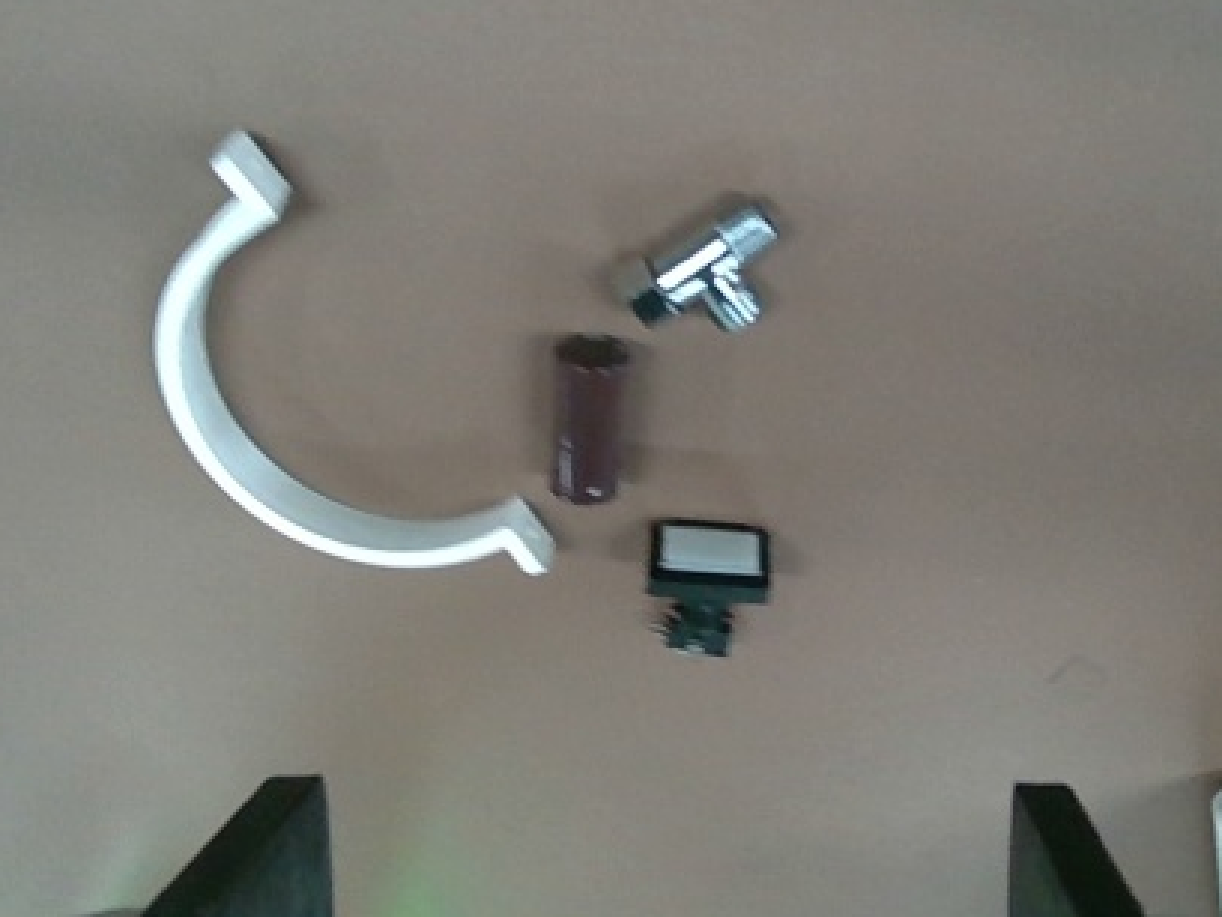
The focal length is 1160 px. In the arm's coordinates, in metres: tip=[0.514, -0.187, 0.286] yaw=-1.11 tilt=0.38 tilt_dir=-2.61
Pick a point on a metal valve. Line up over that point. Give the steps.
Metal valve: pixel (706, 264)
Spot straight below the gripper: (688, 219)
Gap right in the picture ~ 0.006 m
Gap up in the picture ~ -0.011 m
Picture right, in the arm's axes = (cos(yaw), sin(yaw)) = (cos(-1.11), sin(-1.11)) = (0.445, -0.896)
Picture up, in the arm's axes = (-sin(yaw), cos(yaw)) = (0.896, 0.445)
Move = gap right * picture right + gap up * picture up = 0.006 * (0.445, -0.896) + (-0.011) * (0.896, 0.445) = (-0.007, -0.010) m
New position = tip + move = (0.514, -0.187) + (-0.007, -0.010) = (0.507, -0.197) m
Length of the move = sqrt((-0.007)**2 + (-0.010)**2) = 0.012 m
Lined up already (within 0.02 m)? 0.012 < 0.02, so yes
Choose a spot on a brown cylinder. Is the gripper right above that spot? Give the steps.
Brown cylinder: pixel (590, 419)
Spot straight below the gripper: (688, 219)
Gap right in the picture ~ -0.040 m
Gap up in the picture ~ -0.071 m
Picture right, in the arm's axes = (cos(yaw), sin(yaw)) = (cos(-1.11), sin(-1.11)) = (0.445, -0.896)
Picture up, in the arm's axes = (-sin(yaw), cos(yaw)) = (0.896, 0.445)
Move = gap right * picture right + gap up * picture up = -0.040 * (0.445, -0.896) + (-0.071) * (0.896, 0.445) = (-0.081, 0.004) m
New position = tip + move = (0.514, -0.187) + (-0.081, 0.004) = (0.433, -0.183) m
Length of the move = sqrt((-0.081)**2 + 0.004**2) = 0.081 m
Lined up (within 0.02 m)? 0.081 >= 0.02, so no
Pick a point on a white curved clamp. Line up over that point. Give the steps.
White curved clamp: pixel (246, 476)
Spot straight below the gripper: (688, 219)
Gap right in the picture ~ -0.179 m
Gap up in the picture ~ -0.097 m
Picture right, in the arm's axes = (cos(yaw), sin(yaw)) = (cos(-1.11), sin(-1.11)) = (0.445, -0.896)
Picture up, in the arm's axes = (-sin(yaw), cos(yaw)) = (0.896, 0.445)
Move = gap right * picture right + gap up * picture up = -0.179 * (0.445, -0.896) + (-0.097) * (0.896, 0.445) = (-0.167, 0.117) m
New position = tip + move = (0.514, -0.187) + (-0.167, 0.117) = (0.347, -0.070) m
Length of the move = sqrt((-0.167)**2 + 0.117**2) = 0.204 m
Lined up already (within 0.02 m)? 0.204 >= 0.02, so no
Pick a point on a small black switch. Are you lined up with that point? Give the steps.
Small black switch: pixel (706, 566)
Spot straight below the gripper: (688, 219)
Gap right in the picture ~ 0.003 m
Gap up in the picture ~ -0.139 m
Picture right, in the arm's axes = (cos(yaw), sin(yaw)) = (cos(-1.11), sin(-1.11)) = (0.445, -0.896)
Picture up, in the arm's axes = (-sin(yaw), cos(yaw)) = (0.896, 0.445)
Move = gap right * picture right + gap up * picture up = 0.003 * (0.445, -0.896) + (-0.139) * (0.896, 0.445) = (-0.123, -0.065) m
New position = tip + move = (0.514, -0.187) + (-0.123, -0.065) = (0.391, -0.252) m
Length of the move = sqrt((-0.123)**2 + (-0.065)**2) = 0.139 m
Lined up (within 0.02 m)? 0.139 >= 0.02, so no
